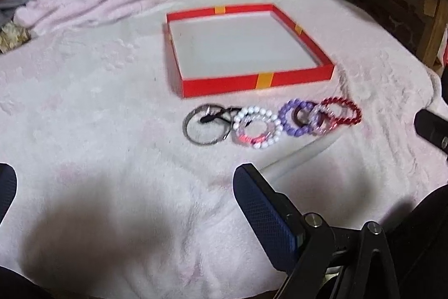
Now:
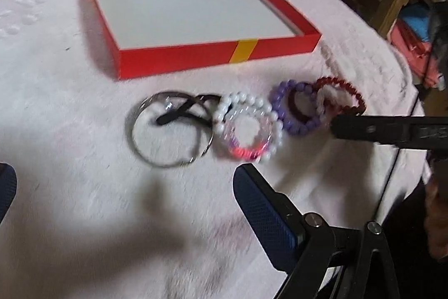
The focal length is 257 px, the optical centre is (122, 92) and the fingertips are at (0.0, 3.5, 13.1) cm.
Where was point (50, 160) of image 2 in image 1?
[138, 138]
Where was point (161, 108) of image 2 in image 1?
[204, 114]
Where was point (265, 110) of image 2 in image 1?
[272, 118]
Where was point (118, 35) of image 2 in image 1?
[183, 70]
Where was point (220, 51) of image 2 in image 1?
[249, 81]
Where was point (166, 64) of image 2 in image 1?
[212, 89]
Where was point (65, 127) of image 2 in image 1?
[149, 121]
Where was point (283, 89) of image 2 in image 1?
[289, 106]
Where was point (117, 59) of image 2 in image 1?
[181, 85]
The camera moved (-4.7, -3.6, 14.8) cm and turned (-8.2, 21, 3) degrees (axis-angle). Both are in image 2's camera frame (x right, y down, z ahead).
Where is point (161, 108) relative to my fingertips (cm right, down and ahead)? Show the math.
Match in image 1: (204, 114)
Lens distortion: too large to triangulate
Depth by eye ~ 20.8 cm
Right of the camera = (x - centre x) * depth / focal length = (161 - 122) * 20.8 / 257 = 3.2 cm
Down from the camera = (y - centre y) * depth / focal length = (108 - 92) * 20.8 / 257 = 1.3 cm
Offset = (right, down, depth) - fingertips = (3.2, 1.3, 20.8) - (0.0, 3.5, 13.1) = (3.2, -2.2, 7.7) cm
Would the fingertips close on that exact spot? no
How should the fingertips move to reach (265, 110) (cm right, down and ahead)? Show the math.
Match in image 1: (272, 118)
Lens distortion: too large to triangulate
Depth by eye ~ 20.1 cm
Right of the camera ~ 12.7 cm
Down from the camera ~ 1.6 cm
Offset = (right, down, depth) - fingertips = (12.7, 1.6, 20.1) - (0.0, 3.5, 13.1) = (12.7, -1.9, 7.0) cm
Would the fingertips close on that exact spot? no
